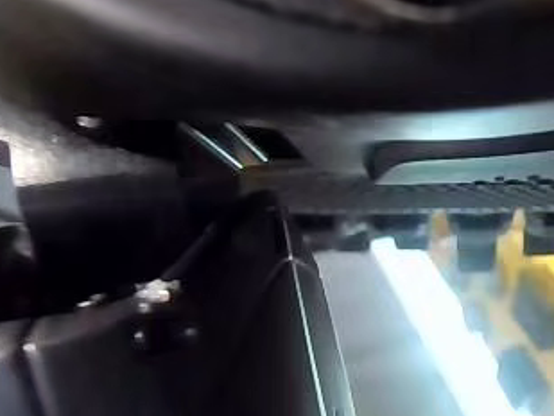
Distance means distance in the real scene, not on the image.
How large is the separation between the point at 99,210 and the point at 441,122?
38mm

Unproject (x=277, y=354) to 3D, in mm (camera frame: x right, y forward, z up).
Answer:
(0, 62, -17)

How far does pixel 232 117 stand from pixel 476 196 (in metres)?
0.04

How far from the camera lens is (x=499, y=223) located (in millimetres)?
99

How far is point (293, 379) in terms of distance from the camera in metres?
0.06

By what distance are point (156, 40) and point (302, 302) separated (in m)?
0.03

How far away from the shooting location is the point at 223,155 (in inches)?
2.73

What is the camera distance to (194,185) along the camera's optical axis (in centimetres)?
6.5

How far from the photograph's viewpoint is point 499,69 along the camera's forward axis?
5.2cm

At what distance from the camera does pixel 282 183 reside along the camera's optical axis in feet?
0.25

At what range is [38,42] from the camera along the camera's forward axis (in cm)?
6.0

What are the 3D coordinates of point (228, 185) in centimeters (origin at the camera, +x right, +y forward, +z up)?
(-0.5, 6.9, 0.2)

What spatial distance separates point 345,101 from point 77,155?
30 millimetres

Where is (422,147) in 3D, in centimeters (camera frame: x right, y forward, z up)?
(1.7, 6.3, 0.7)

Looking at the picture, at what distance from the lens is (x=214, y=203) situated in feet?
0.22

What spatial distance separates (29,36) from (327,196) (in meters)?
0.04

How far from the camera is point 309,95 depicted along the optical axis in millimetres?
57
